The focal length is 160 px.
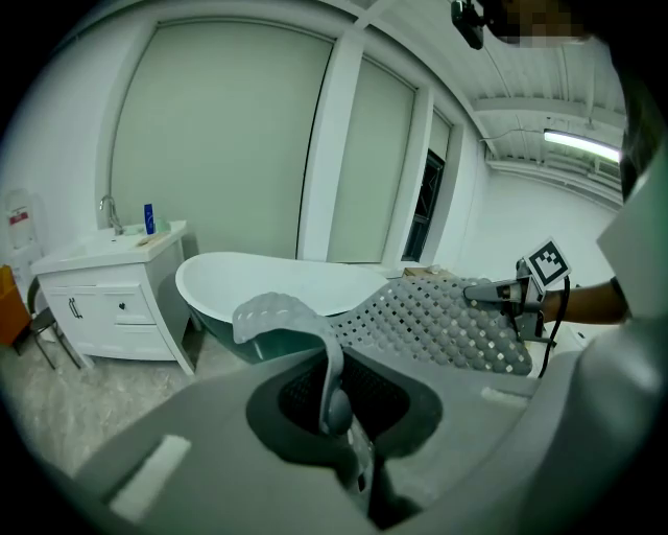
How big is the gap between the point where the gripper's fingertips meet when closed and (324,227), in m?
1.113

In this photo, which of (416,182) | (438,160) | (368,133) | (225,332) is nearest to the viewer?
(225,332)

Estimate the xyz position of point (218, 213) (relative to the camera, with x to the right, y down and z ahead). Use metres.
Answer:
(-0.806, -0.373, 0.901)

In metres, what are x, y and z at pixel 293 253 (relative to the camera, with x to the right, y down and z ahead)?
(-0.357, -0.122, 1.287)

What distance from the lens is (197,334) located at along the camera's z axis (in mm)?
898

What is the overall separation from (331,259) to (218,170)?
112.7 cm

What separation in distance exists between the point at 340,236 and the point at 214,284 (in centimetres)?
103.8

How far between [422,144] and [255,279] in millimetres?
1855

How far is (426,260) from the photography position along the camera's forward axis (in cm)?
200.4

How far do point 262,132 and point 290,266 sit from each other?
3.163 feet

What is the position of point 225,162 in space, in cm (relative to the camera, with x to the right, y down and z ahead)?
(-72.2, -69.1, 79.1)

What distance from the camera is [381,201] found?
4.720 ft

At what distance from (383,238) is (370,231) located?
218 millimetres

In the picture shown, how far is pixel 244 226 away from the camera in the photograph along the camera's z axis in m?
1.023

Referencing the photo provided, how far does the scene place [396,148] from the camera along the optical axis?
49.81 inches

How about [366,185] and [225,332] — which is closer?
[225,332]

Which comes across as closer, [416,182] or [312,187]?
[312,187]

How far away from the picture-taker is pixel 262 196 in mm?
1002

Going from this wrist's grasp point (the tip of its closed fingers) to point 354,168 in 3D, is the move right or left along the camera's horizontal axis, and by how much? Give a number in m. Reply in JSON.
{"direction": "right", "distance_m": 0.141}

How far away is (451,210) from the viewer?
5.562 feet

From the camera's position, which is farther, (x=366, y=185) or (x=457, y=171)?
(x=457, y=171)

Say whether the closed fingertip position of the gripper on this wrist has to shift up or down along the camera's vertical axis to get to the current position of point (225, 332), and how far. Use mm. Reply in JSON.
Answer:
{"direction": "down", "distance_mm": 162}

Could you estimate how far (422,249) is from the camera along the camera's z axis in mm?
2040

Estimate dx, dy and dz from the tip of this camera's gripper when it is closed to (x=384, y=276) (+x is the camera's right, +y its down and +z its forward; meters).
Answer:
(0.506, 0.036, 1.530)

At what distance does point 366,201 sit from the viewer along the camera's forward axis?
136.8 cm

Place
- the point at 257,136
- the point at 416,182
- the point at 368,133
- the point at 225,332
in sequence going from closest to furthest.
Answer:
the point at 225,332, the point at 257,136, the point at 368,133, the point at 416,182

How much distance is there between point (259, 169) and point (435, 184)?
6.795 feet
